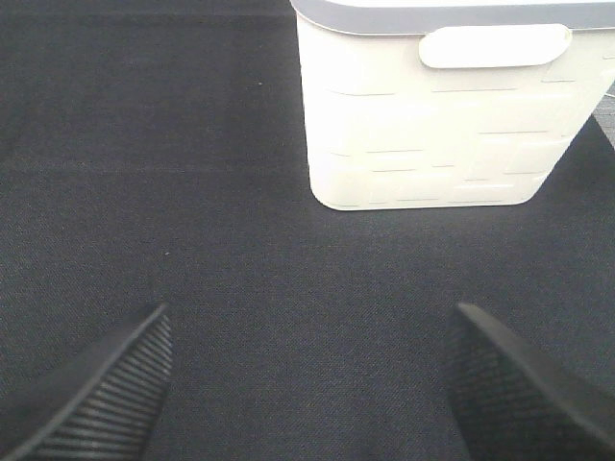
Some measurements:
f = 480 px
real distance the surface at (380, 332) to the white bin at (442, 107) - 16.6 cm
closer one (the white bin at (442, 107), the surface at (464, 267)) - The white bin at (442, 107)
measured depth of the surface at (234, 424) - 31.5 cm
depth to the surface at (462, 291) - 37.6 cm
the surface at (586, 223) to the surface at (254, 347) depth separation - 6.9 cm
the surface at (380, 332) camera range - 35.5 cm
